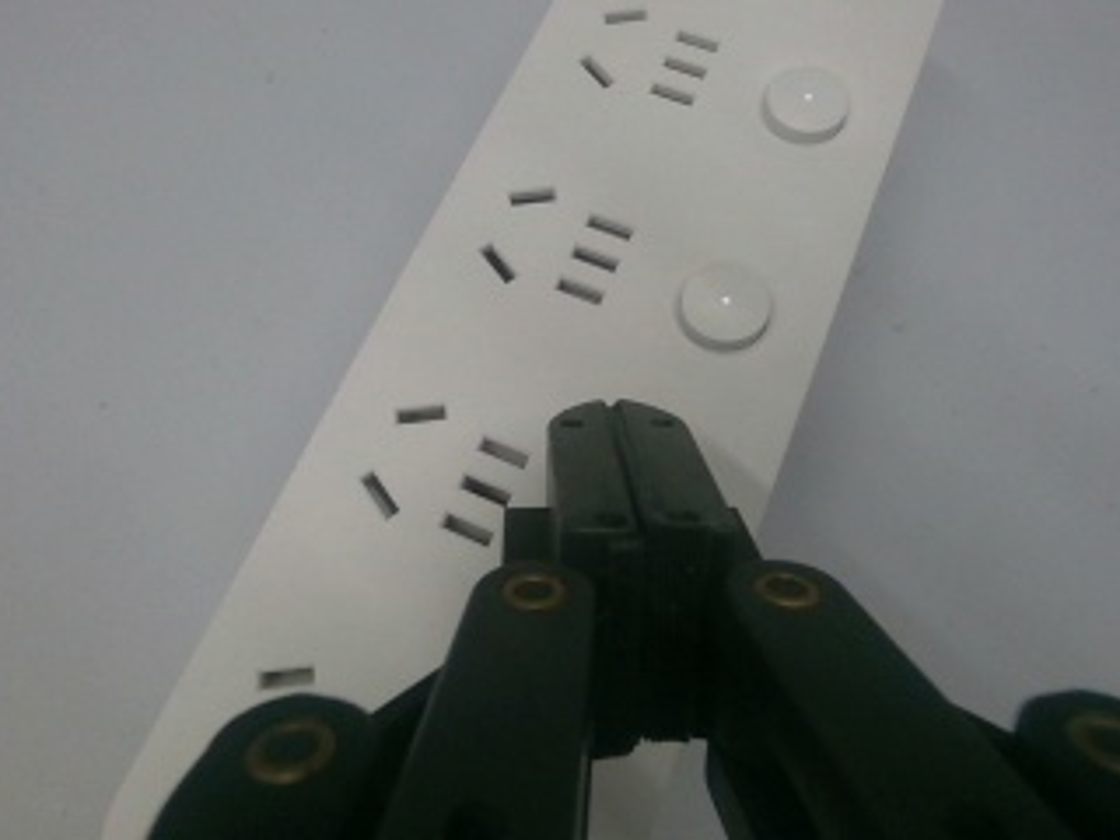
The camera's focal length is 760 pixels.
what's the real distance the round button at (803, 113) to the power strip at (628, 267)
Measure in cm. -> Around 4.2 centimeters.
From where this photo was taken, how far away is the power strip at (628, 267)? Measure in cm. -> 12.3 centimeters from the camera.
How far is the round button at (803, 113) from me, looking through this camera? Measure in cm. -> It's roughly 13.0 centimeters from the lens.
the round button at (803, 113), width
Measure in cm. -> About 1.4 centimeters, judging by the image.
